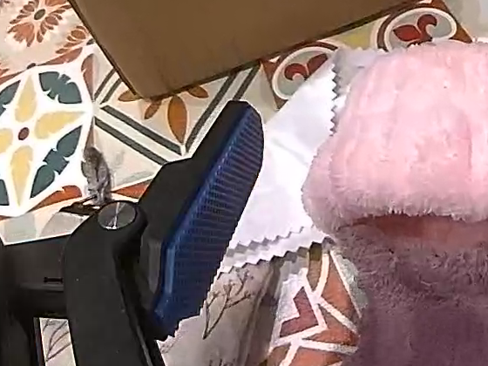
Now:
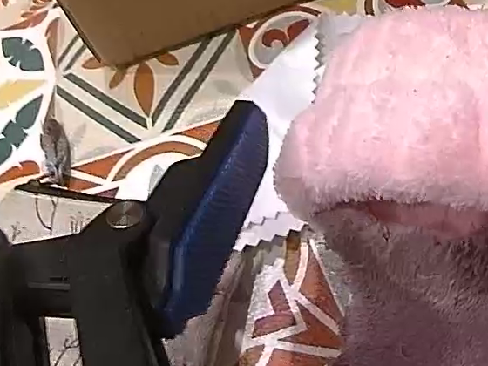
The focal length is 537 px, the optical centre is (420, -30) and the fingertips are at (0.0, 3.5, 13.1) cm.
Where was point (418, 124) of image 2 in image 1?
[417, 146]
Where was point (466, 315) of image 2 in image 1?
[465, 314]
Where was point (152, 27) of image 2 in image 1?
[182, 63]
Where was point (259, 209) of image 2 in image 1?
[282, 223]
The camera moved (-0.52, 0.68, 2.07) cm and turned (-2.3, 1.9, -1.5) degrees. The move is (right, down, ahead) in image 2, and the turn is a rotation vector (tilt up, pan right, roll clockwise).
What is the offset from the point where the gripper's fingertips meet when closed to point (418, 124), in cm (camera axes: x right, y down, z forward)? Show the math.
Same point in image 1: (417, 146)
Lens distortion: small
Corrected for the turn = (417, 146) rotated by (2.3, -1.9, 1.5) degrees = (395, 122)
Shift in x = 395 - 418 = -23 px
Pixels from centre = 395 - 420 = -25 px
Depth = (focal length × move right - pixels from centre × move ahead) / shift = (537 × (-0.52) - (-25) × 2.07) / (-23) = (-279.24 - (-51.75)) / (-23) = -227.49 / (-23) = 9.9 cm
Right of the camera = (x - centre x) × depth / focal length = (418 - 420) × 9.9 / 537 = 0.0 cm
Down from the camera = (y - centre y) × depth / focal length = (124 - (-30)) × 9.9 / 537 = 2.8 cm
Offset = (right, down, depth) - fingertips = (0.0, 2.8, 9.9) - (0.0, 3.5, 13.1) = (0.0, -0.7, -3.2) cm
If I closed now, would that point be between the fingertips? maybe
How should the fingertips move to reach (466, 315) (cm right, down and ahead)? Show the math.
Same point in image 1: (465, 314)
Lens distortion: too large to triangulate
Depth ≈ 11.4 cm
Right of the camera ≈ 1.2 cm
Down from the camera ≈ 8.6 cm
Offset = (right, down, depth) - fingertips = (1.2, 8.6, 11.4) - (0.0, 3.5, 13.1) = (1.2, 5.1, -1.7) cm
If I closed now, would that point be between the fingertips? no
